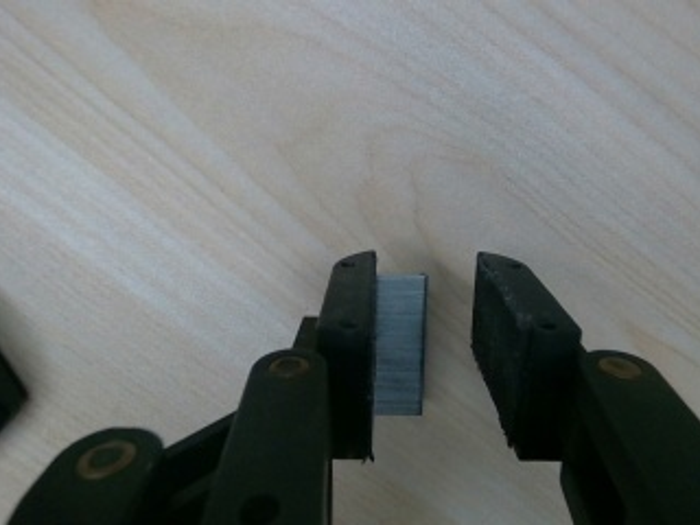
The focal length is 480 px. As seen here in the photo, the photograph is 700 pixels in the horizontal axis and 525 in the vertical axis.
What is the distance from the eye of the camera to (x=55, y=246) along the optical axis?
4.89 inches

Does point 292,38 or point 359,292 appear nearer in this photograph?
point 359,292

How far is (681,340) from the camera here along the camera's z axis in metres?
0.119

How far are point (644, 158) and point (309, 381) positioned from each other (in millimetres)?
104

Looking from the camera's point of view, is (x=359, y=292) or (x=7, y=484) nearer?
(x=359, y=292)

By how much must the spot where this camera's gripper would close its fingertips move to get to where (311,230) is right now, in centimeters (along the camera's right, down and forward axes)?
(-2.6, -1.4, 0.9)

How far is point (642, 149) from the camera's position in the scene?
115 millimetres

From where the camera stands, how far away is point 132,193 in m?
0.122

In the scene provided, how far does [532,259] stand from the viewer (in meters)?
0.119

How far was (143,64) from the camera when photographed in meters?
0.120

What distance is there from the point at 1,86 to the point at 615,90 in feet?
0.498

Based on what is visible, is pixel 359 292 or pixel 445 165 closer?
pixel 359 292

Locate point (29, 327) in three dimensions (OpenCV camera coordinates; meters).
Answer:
(-0.081, 0.016, 0.126)

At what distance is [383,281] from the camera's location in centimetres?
10.5

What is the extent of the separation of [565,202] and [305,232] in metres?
0.067

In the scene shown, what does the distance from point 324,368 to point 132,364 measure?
7.8cm

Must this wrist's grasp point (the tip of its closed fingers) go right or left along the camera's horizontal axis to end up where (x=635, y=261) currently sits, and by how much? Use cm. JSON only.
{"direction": "right", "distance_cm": 5.7}

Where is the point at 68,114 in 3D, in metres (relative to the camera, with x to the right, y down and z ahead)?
(-0.069, -0.036, 0.122)

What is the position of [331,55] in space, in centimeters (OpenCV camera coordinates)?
(-0.4, -5.1, 11.7)

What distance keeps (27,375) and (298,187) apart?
85mm

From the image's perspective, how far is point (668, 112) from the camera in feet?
0.375

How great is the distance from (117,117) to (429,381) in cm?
10.3

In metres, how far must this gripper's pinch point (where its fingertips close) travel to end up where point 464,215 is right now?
0.023

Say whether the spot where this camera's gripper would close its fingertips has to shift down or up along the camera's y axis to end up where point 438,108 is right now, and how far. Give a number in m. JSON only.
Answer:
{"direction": "up", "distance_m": 0.045}

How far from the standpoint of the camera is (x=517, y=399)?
72mm
